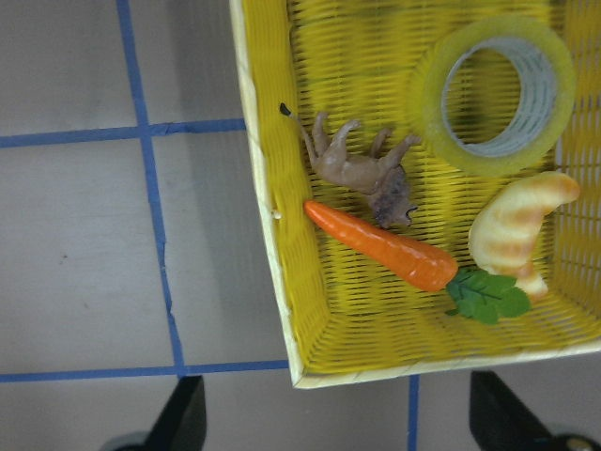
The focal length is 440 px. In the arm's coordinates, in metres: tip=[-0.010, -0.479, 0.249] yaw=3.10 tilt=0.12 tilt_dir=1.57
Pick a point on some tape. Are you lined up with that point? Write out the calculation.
Tape: pixel (537, 52)
Spot straight below the gripper: (316, 236)
Offset right in the image ≈ 0.154 m
Offset up in the image ≈ 0.140 m
Image right, in the arm's axes = (cos(yaw), sin(yaw)) = (cos(3.10), sin(3.10)) = (-0.999, 0.042)
Image up, in the arm's axes = (-sin(yaw), cos(yaw)) = (-0.042, -0.999)
Move = offset right × image right + offset up × image up = 0.154 × (-0.999, 0.042) + 0.140 × (-0.042, -0.999) = (-0.160, -0.133) m
Target = tip + move = (-0.010, -0.479) + (-0.160, -0.133) = (-0.170, -0.612) m
Distance to move = √((-0.160)² + (-0.133)²) = 0.208 m
Lined up (within 0.02 m)? 0.208 ≥ 0.02, so no
